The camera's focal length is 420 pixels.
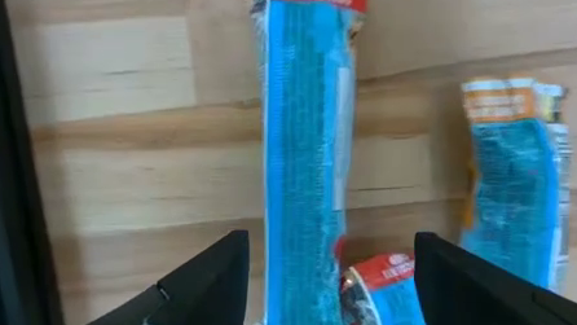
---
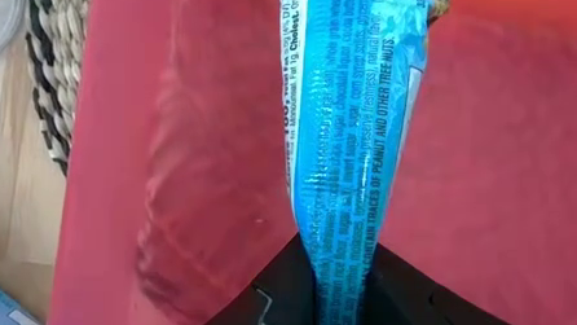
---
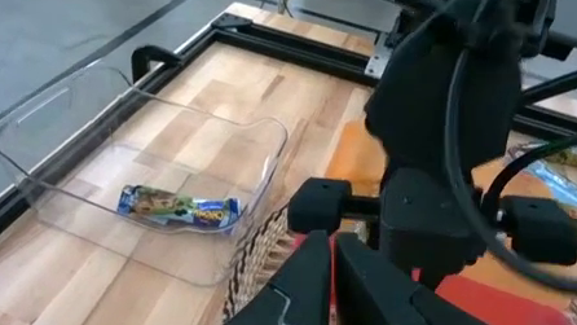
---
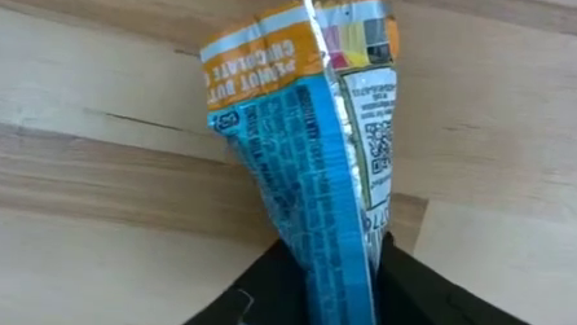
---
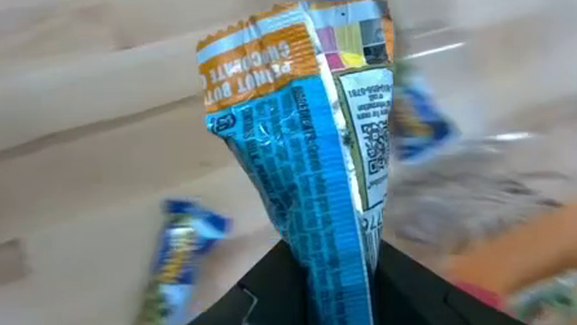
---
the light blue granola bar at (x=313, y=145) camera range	0.080 metres
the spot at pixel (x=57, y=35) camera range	0.245 metres
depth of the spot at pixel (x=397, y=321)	0.071 metres
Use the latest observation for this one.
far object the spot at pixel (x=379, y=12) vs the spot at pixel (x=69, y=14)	The spot at pixel (x=69, y=14)
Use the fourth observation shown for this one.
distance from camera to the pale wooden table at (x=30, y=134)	0.104 metres
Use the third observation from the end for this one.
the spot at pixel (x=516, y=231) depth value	0.254 metres
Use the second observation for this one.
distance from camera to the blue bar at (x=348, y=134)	0.080 metres
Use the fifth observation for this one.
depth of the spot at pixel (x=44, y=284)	0.239 metres
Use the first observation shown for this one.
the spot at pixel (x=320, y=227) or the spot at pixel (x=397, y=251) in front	The spot at pixel (x=320, y=227)
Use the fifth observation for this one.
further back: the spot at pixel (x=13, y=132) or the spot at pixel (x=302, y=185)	The spot at pixel (x=13, y=132)
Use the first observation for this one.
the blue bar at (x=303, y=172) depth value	0.130 metres
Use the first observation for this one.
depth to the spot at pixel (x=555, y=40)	0.145 metres
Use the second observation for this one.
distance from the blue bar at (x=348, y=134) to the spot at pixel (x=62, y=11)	0.162 metres
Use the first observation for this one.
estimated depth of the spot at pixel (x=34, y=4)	0.154 metres
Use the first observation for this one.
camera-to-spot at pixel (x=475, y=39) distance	0.146 metres
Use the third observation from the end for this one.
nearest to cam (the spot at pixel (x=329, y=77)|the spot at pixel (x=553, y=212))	The spot at pixel (x=553, y=212)
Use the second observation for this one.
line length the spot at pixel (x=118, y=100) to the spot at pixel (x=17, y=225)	0.089 metres
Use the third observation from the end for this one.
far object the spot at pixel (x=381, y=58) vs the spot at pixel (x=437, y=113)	The spot at pixel (x=381, y=58)
